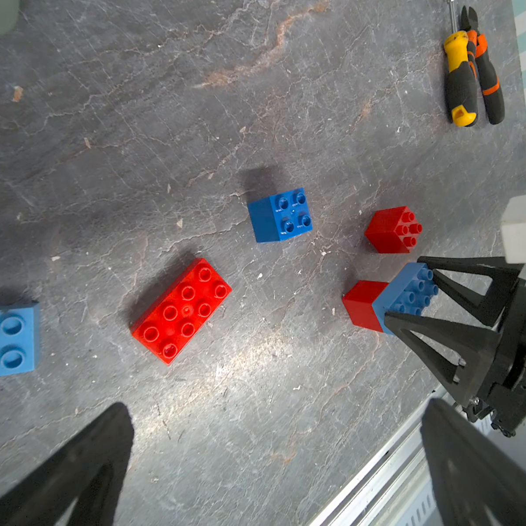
### To back away from the long red brick @ <180, 310>, should the gripper move toward the left or right side of the image?
Right

### Which half of the photo would you search to find the long red brick @ <180, 310>, right or left?
Left

